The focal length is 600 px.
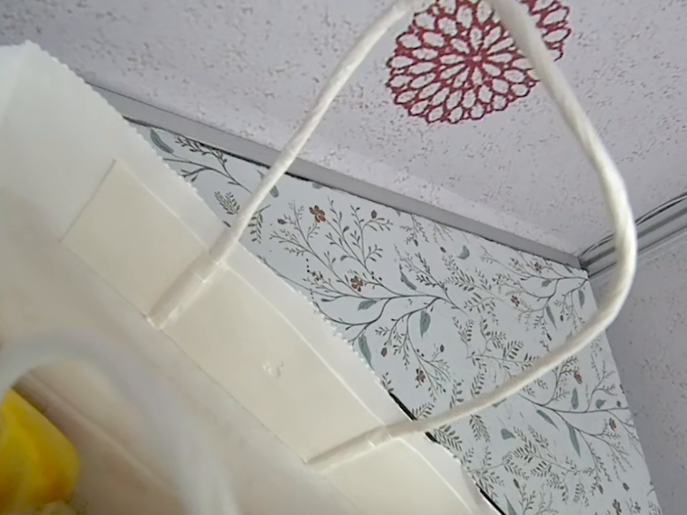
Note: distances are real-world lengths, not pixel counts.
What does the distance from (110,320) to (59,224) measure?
0.04 m

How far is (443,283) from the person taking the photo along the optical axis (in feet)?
2.25

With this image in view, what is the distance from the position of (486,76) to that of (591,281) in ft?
1.48

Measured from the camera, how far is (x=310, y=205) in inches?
23.88

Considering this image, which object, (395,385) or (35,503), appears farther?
(395,385)

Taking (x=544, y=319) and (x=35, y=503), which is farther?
(x=544, y=319)

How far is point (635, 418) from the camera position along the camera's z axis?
882 millimetres

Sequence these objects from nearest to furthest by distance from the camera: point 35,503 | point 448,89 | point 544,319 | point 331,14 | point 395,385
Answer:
point 35,503, point 331,14, point 395,385, point 448,89, point 544,319

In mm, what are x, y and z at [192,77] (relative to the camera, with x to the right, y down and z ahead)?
(-137, -149, 552)

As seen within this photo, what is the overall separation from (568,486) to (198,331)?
60.0 centimetres

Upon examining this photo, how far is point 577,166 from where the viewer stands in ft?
2.51

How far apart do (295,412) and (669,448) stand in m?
0.82

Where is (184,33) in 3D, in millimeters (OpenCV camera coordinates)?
(-132, -170, 509)

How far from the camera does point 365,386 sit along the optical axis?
0.19 m

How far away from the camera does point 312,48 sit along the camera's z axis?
547 mm

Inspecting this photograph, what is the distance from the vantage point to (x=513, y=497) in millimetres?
603

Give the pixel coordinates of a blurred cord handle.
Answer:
(213, 507)

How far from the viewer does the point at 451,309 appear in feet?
2.21
